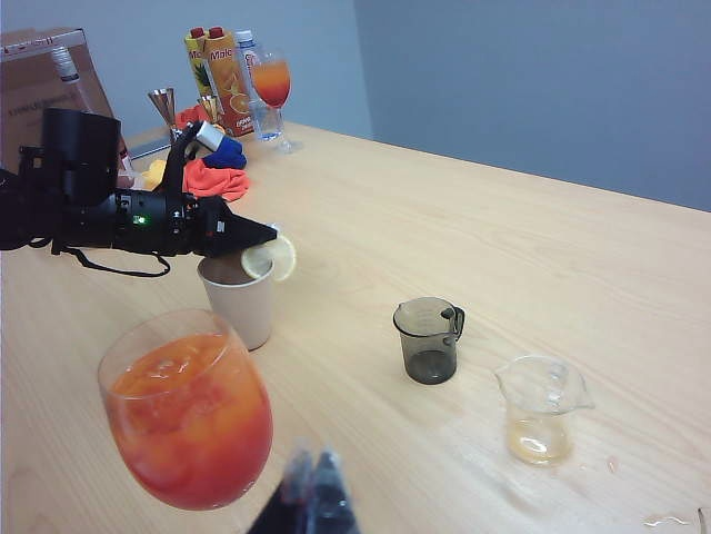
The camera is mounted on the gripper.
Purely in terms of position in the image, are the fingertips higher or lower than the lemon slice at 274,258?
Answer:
lower
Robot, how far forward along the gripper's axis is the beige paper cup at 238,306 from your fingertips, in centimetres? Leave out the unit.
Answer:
35.3
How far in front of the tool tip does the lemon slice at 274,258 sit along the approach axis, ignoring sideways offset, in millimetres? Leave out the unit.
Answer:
395
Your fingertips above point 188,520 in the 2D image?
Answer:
yes
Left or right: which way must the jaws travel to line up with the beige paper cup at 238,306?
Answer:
left
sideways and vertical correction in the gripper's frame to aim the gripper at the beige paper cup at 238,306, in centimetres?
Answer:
12.5 left and 22.3 down
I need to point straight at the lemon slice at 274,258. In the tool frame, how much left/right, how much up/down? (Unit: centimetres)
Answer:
9.1 left and 19.1 down
